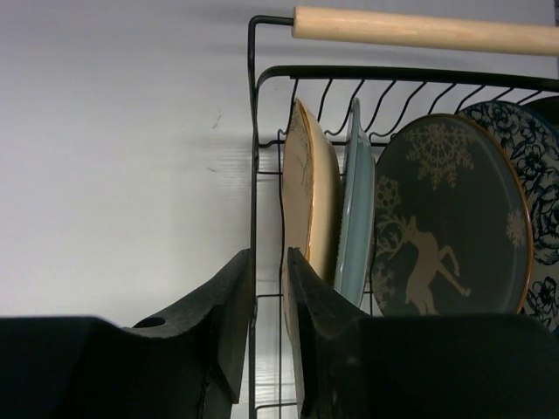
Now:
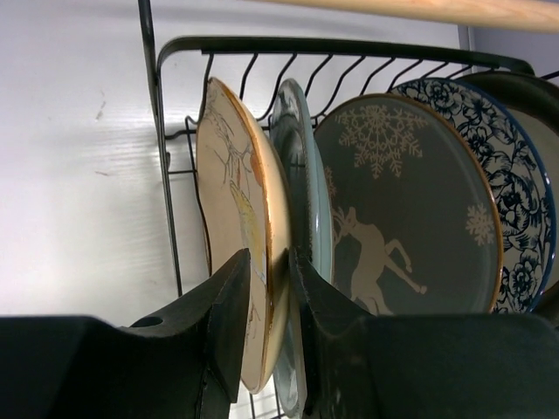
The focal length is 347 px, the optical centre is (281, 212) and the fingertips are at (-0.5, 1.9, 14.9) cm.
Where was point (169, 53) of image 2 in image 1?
[265, 78]
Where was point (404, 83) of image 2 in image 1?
[470, 106]
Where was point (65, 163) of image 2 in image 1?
[186, 161]
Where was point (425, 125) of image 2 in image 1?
[475, 140]
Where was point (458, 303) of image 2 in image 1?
[495, 304]
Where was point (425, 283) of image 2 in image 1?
[470, 286]
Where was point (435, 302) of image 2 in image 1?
[476, 304]
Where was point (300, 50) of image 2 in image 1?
[367, 76]
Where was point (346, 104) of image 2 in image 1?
[413, 123]
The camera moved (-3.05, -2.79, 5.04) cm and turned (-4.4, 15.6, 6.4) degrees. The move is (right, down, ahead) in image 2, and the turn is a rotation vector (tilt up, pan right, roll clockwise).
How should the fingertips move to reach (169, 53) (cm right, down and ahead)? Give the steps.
In image 1: (265, 78)
Lens distortion: small, but the parallax is too slight for a reliable depth
Estimated depth ≈ 18.6 cm
Right of the camera = (x - centre x) · depth / focal length = (169 - 281) · 18.6 / 347 = -6.0 cm
Down from the camera = (y - centre y) · depth / focal length = (53 - 212) · 18.6 / 347 = -8.5 cm
From the fingertips = (right, down, depth) - fingertips = (-6.0, -8.5, 18.6) - (-0.5, 1.9, 14.9) = (-5.5, -10.4, 3.7) cm
Between the fingers? no
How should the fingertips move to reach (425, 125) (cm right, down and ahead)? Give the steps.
In image 1: (475, 140)
Lens distortion: small
Without the rotation = (475, 140) rotated by (4.4, -15.6, -6.4) degrees = (358, 106)
Parallax in x = 358 - 425 = -67 px
Pixels from centre = 358 - 281 = 77 px
Depth = (focal length · move right - pixels from centre · move ahead) / parallax = (347 · (-3.05) - 77 · 5.04) / (-67) = (-1058.35 - 388.08) / (-67) = -1446.43 / (-67) = 21.6 cm
Right of the camera ≈ 9.1 cm
Down from the camera ≈ -5.5 cm
From the fingertips = (right, down, depth) - fingertips = (9.1, -5.5, 21.6) - (-0.5, 1.9, 14.9) = (9.6, -7.4, 6.7) cm
Between the fingers? no
